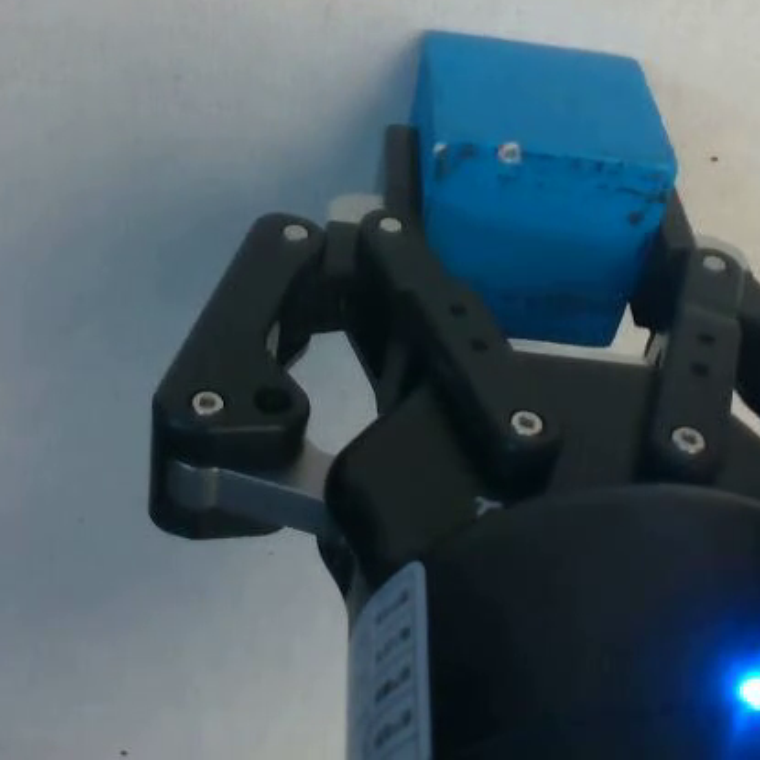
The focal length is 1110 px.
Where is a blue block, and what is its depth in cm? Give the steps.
Location: (546, 160)
Endpoints: (422, 176), (663, 209)
Size in the image = √((663 − 422)² + (209 − 176)²) = 243 px
Physical size ≈ 4.7 cm
Depth = focal length × physical size / size in the image = 1110 × 4.7 / 243 = 21.5 cm
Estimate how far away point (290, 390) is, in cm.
16.1
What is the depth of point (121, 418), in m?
0.34
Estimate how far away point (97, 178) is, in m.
0.28
